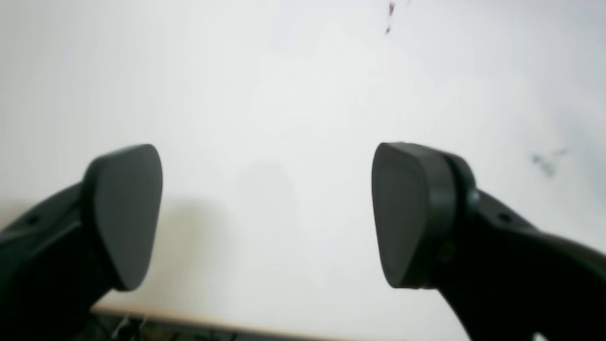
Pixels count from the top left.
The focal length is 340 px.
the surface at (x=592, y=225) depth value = 0.175 m
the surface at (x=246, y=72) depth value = 0.207 m
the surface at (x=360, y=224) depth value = 0.181 m
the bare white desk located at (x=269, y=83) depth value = 0.204 m
